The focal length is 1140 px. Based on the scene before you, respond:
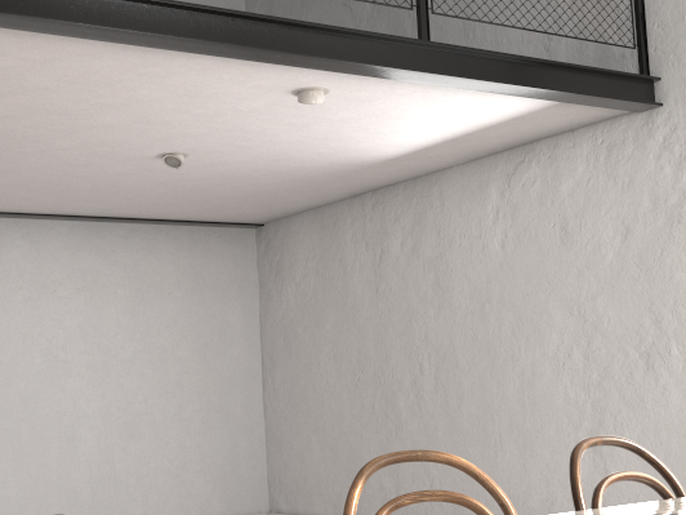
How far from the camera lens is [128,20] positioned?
4.38m

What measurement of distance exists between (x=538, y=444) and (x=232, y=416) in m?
3.11

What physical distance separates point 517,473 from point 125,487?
316cm

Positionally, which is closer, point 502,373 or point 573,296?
point 573,296

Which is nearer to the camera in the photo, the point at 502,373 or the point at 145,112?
the point at 145,112

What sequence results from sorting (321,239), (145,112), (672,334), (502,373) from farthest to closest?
(321,239) → (502,373) → (672,334) → (145,112)

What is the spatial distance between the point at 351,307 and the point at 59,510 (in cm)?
258

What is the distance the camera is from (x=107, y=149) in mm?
6292

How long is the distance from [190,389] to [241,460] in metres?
0.73

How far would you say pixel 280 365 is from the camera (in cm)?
905

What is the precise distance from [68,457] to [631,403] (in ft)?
13.7

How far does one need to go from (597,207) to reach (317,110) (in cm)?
172

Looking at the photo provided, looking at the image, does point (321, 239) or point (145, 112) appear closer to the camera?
point (145, 112)

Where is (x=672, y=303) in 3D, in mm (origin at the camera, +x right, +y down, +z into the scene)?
(1684, 241, 5957)

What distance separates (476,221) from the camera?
283 inches

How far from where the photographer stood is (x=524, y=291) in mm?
6836

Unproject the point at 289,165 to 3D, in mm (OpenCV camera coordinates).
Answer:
(-331, -561, 7044)

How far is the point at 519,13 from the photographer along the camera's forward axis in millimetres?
6946

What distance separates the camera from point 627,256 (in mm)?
6209

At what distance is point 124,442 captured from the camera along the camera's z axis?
850cm

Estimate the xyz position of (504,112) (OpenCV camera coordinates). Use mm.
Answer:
(838, -748, 6037)

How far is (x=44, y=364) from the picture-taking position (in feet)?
27.0

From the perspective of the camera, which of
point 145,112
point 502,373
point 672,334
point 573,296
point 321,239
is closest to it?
point 145,112
